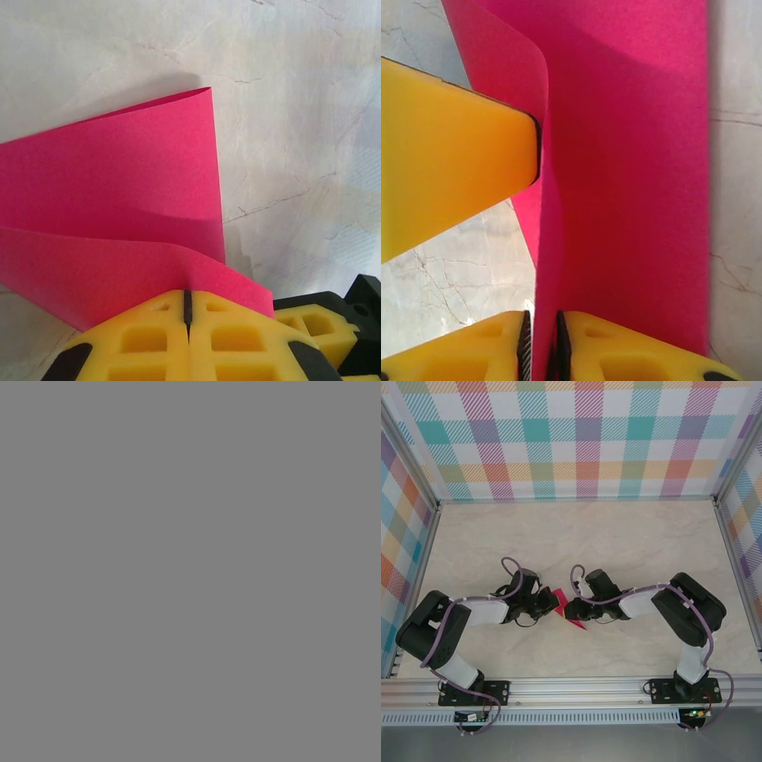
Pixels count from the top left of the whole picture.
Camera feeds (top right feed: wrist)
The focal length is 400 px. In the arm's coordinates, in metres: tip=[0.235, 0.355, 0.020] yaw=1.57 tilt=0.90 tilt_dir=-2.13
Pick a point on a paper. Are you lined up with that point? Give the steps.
Paper: at (634, 142)
Spot straight below the gripper: (564, 323)
Error right in the image: about 0.020 m
Error up in the image: about 0.043 m
Image right, in the arm's axes = (cos(yaw), sin(yaw)) = (cos(1.57), sin(1.57)) = (0.001, 1.000)
Image up, in the arm's axes = (-sin(yaw), cos(yaw)) = (-1.000, 0.001)
Move = error right * image right + error up * image up = 0.020 * (0.001, 1.000) + 0.043 * (-1.000, 0.001) = (-0.043, 0.020) m
Target = tip + move = (0.235, 0.355) + (-0.043, 0.020) = (0.192, 0.375) m
Distance to move = sqrt((-0.043)^2 + 0.020^2) = 0.047 m
Lined up (within 0.02 m)? 0.047 >= 0.02, so no
